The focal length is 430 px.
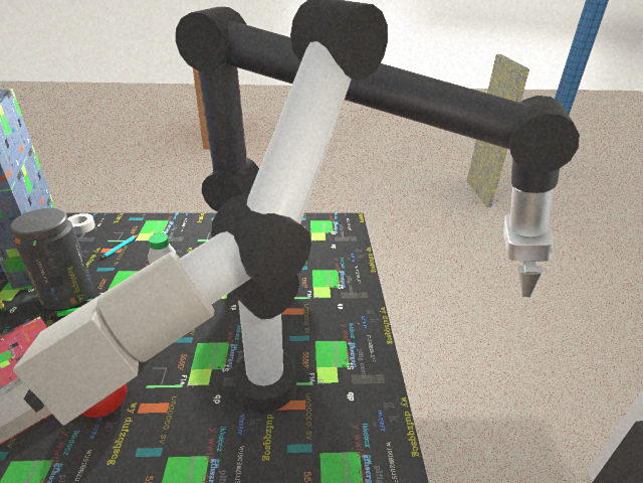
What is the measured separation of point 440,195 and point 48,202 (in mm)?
2263

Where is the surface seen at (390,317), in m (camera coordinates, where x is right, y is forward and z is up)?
(0.285, 1.799, -0.314)

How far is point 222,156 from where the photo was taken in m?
0.685

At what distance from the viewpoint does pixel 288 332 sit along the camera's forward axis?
2.267ft

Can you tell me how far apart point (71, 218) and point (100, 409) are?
0.532 meters

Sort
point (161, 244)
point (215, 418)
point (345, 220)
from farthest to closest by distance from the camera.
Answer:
point (345, 220) > point (161, 244) > point (215, 418)

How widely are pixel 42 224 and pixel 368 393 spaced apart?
539 millimetres

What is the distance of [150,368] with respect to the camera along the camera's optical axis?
62.5 centimetres

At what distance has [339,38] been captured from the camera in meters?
0.380

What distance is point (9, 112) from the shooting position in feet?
2.402

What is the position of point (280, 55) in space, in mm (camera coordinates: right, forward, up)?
(-54, 574, 245)

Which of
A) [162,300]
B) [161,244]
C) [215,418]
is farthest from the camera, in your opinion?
[161,244]

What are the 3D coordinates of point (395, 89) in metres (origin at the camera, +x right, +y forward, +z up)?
(0.094, 0.551, 0.193)

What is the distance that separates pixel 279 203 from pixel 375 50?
17.4 centimetres

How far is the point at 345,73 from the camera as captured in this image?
0.402 meters

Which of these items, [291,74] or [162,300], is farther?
[291,74]

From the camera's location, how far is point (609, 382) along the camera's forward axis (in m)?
1.550

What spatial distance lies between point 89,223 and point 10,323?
0.279 meters

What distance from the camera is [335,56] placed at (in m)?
0.392

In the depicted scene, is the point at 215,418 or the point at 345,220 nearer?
the point at 215,418

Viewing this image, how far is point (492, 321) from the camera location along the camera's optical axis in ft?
5.888

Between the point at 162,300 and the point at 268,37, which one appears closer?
the point at 162,300

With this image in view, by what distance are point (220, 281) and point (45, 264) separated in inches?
17.36
